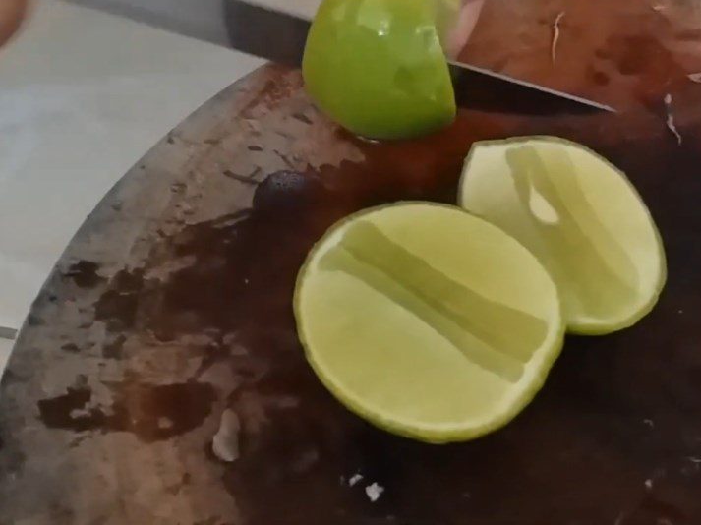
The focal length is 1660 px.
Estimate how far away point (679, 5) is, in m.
0.38
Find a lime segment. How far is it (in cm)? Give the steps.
Position in the image: (427, 320)
Edges: (301, 274), (551, 365)
Span in pixels = √((551 − 301)² + (365 − 274)²) = 266 px
Physical span ≈ 4.9 cm
Distance from the camera = focal length × physical span / span in pixels = 1660 × 4.9 / 266 = 30.6 cm
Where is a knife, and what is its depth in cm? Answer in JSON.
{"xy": [251, 25], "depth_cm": 32.9}
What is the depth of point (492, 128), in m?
0.35
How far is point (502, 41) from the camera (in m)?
0.37
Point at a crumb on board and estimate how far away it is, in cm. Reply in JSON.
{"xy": [227, 437], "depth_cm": 30.4}
